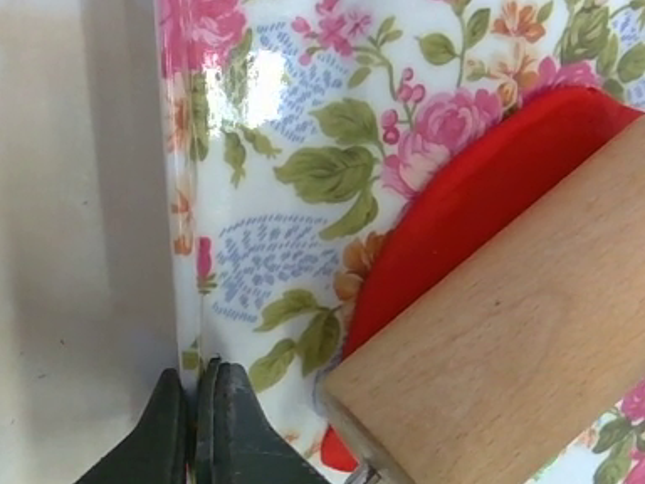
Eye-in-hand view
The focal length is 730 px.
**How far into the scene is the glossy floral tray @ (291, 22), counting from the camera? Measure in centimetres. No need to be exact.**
13 cm

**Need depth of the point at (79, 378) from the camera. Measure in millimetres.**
138 mm

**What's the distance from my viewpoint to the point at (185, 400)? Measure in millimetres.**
120 mm

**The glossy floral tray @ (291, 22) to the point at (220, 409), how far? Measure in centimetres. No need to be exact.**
7 cm

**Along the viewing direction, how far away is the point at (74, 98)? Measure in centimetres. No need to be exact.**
12 cm

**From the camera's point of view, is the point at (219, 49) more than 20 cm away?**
no

